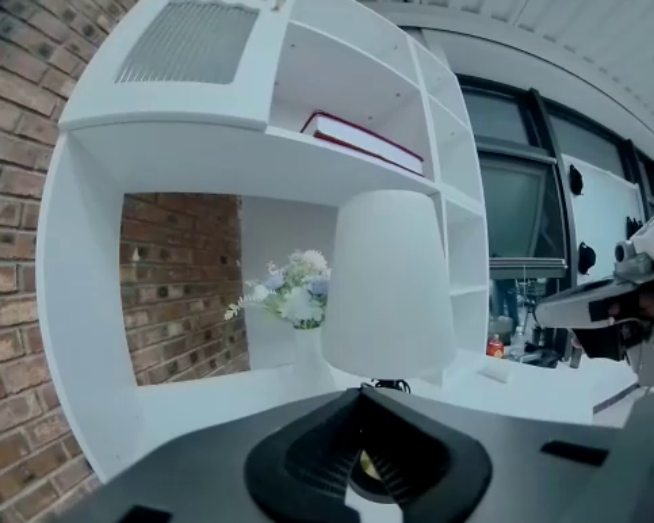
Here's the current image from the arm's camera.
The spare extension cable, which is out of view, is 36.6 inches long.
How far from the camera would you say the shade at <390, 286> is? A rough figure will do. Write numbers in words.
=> six inches
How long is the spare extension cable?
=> 36.6 inches
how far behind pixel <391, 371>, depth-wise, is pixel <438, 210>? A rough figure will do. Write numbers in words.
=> twelve inches
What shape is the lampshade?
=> A tapered cylinder, narrower at the top
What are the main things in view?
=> White shelving unit, lamp, flowers, book, brick wall, windows, black gripper
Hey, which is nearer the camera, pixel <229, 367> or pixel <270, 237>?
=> pixel <229, 367>
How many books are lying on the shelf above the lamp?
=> There is one book on the shelf.
